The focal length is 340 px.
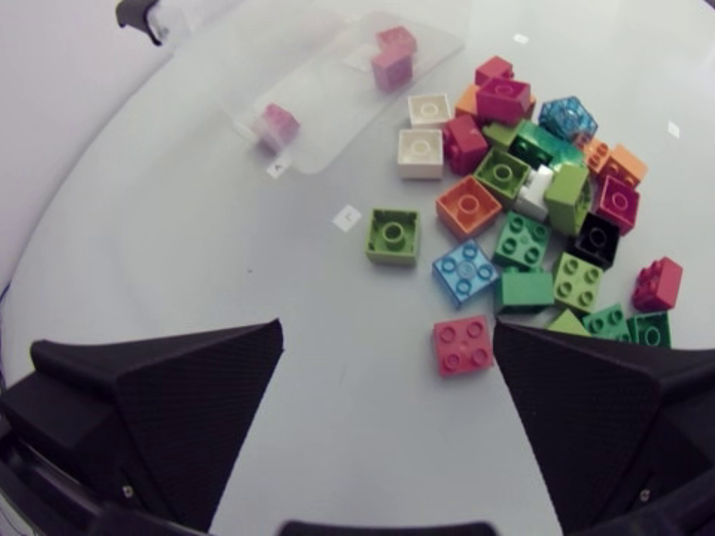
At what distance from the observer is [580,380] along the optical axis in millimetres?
58

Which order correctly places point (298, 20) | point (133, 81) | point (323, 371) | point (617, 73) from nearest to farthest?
point (298, 20)
point (323, 371)
point (617, 73)
point (133, 81)

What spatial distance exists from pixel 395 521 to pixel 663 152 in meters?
0.377

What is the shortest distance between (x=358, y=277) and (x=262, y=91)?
13.5 cm

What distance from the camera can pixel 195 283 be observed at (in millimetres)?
260

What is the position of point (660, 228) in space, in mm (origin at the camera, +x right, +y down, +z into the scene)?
(240, -26, 187)

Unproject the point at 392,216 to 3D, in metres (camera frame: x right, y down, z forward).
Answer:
(0.023, -0.034, 0.220)

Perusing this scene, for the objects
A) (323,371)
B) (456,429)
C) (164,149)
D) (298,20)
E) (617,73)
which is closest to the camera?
(298,20)

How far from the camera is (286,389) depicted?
218mm

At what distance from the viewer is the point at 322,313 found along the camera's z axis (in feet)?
0.751

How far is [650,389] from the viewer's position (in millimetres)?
37

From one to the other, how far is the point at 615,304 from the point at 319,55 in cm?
24.3

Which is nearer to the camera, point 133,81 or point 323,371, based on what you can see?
point 323,371

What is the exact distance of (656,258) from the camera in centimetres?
18.2

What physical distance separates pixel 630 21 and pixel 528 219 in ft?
1.388

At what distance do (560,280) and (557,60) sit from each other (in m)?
0.251

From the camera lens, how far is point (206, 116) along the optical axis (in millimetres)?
328

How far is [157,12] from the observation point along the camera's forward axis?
100 millimetres

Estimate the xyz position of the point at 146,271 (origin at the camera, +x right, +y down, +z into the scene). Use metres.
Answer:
(-0.202, 0.007, 0.278)

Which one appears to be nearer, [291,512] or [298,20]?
[298,20]

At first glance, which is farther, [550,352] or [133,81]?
[133,81]

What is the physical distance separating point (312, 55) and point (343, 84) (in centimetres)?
4.3

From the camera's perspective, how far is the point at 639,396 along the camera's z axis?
0.129 feet
